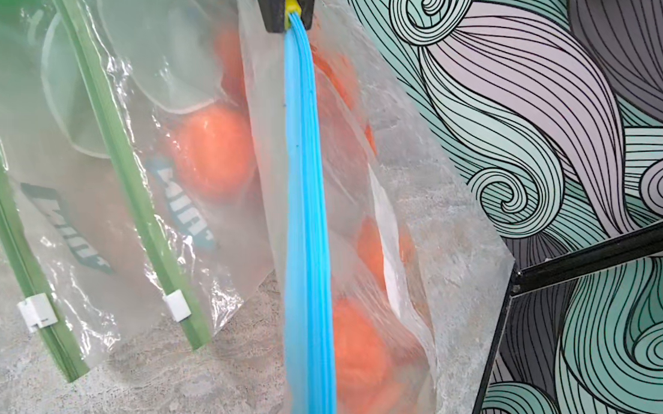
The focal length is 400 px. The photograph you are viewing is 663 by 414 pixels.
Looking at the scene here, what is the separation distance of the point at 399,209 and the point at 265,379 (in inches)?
12.12

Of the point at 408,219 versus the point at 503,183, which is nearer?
the point at 408,219

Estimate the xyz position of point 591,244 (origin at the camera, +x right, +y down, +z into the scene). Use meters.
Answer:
(0.443, 0.063, 0.701)

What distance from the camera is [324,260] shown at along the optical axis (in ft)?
0.315

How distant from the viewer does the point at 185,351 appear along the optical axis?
0.298m

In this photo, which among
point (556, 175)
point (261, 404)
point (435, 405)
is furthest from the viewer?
point (556, 175)

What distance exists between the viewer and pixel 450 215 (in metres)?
0.651

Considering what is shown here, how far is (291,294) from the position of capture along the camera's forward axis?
0.096m

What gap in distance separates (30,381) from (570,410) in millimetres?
557

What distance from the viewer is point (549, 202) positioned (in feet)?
2.328

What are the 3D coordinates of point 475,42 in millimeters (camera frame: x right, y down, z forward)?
(227, -238, 672)

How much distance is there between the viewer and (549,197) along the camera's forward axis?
70.7 cm

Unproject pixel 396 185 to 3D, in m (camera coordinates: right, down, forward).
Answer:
(0.091, -0.026, 0.580)

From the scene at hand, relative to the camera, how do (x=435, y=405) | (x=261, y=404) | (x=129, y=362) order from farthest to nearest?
(x=435, y=405)
(x=261, y=404)
(x=129, y=362)

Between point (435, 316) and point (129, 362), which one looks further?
point (435, 316)

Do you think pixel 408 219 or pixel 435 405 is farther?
pixel 408 219

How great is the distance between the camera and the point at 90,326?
0.856 ft

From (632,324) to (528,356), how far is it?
0.438 ft

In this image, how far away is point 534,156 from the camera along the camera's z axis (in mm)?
694

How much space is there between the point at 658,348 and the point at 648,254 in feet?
0.533

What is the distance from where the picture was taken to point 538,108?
664 mm

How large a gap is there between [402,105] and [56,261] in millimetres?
548

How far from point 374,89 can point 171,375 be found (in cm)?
48.5
